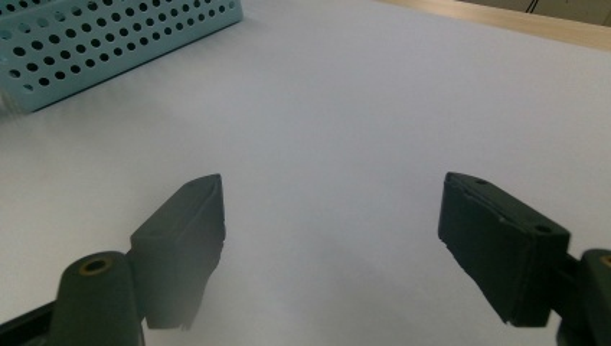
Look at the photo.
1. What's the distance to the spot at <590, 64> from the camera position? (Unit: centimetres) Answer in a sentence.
The spot at <590, 64> sits about 25.7 centimeters away.
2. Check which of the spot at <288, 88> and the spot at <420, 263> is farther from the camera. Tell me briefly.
The spot at <288, 88>.
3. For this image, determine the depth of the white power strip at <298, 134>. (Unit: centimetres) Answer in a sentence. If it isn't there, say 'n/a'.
n/a
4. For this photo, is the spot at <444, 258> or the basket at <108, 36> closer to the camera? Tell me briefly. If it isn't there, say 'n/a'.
The spot at <444, 258>, by the look of it.
